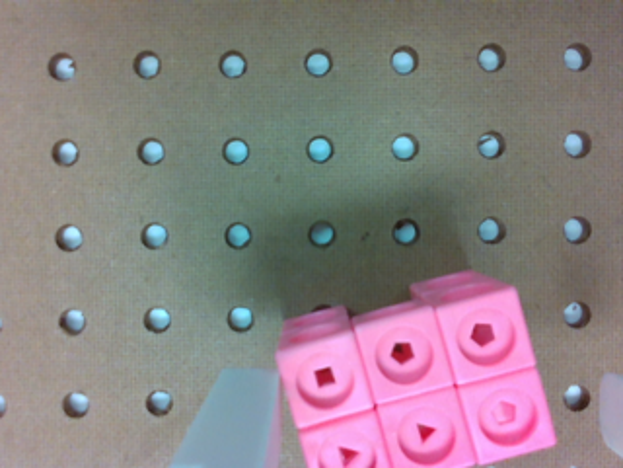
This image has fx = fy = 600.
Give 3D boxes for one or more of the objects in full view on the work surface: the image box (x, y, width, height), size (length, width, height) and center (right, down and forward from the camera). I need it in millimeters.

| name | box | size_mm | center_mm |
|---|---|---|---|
| pink plastic block | [276, 306, 98, 123] | [21, 19, 40] | [3, 33, 161] |

